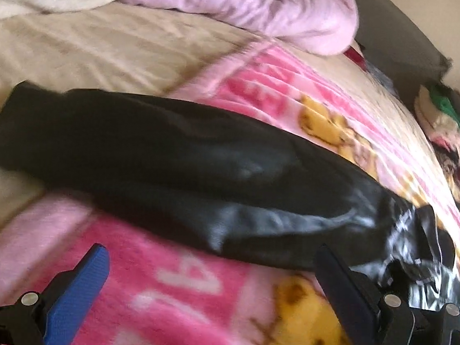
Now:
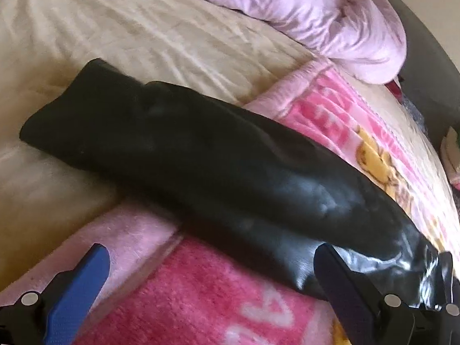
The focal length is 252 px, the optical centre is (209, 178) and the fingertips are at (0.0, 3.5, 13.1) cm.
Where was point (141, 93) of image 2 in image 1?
[60, 102]
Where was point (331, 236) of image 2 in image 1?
[256, 198]
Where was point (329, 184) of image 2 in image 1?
[250, 150]
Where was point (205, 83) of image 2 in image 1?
[128, 81]
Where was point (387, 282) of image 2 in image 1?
[338, 240]
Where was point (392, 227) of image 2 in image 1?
[340, 184]
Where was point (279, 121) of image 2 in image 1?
[200, 101]
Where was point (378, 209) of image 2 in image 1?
[320, 168]
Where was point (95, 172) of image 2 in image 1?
[27, 173]
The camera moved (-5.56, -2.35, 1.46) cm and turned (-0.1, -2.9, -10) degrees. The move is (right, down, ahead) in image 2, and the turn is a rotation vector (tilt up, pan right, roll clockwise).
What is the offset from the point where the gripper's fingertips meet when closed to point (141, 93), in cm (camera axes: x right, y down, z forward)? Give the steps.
In image 1: (60, 102)
Lens distortion: too large to triangulate
Depth ≈ 16.2 cm
Right of the camera ≈ -4.7 cm
Down from the camera ≈ -5.8 cm
From the fingertips = (right, down, depth) − fingertips = (-4.7, -5.8, 16.2) − (0.0, 3.5, 13.1) = (-4.7, -9.3, 3.1) cm
Between the fingers? no
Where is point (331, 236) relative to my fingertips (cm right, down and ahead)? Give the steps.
In image 1: (256, 198)
Lens distortion: too large to triangulate
Depth ≈ 17.7 cm
Right of the camera ≈ 9.5 cm
Down from the camera ≈ 4.5 cm
From the fingertips = (right, down, depth) − fingertips = (9.5, 4.5, 17.7) − (0.0, 3.5, 13.1) = (9.5, 1.0, 4.6) cm
Between the fingers? no
